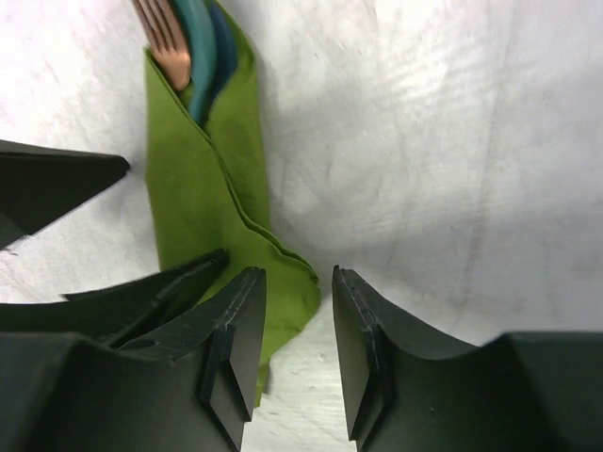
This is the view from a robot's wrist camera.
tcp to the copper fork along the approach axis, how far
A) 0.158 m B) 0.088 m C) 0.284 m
B
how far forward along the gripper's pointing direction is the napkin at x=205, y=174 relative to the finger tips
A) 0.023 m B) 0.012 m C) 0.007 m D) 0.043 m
D
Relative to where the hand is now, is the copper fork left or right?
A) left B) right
A
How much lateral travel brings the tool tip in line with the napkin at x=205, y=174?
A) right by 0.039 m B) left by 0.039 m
B
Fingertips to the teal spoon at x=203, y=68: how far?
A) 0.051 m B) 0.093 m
B
